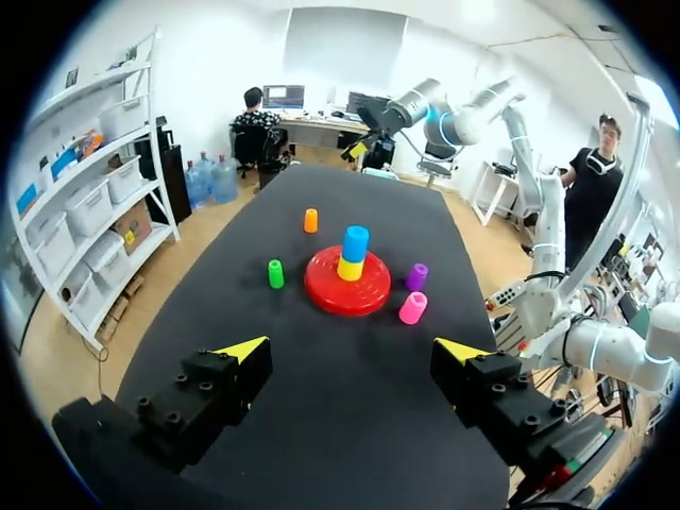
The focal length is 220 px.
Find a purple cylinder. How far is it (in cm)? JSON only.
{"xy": [417, 278], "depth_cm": 44.4}
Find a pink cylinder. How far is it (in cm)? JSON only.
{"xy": [411, 310], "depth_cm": 38.0}
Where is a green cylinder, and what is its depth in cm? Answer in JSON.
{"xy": [274, 266], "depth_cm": 39.5}
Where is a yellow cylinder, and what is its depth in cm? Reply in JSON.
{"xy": [351, 271], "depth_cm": 41.4}
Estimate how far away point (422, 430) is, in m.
0.249
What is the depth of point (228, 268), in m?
0.429
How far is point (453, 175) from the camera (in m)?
2.746
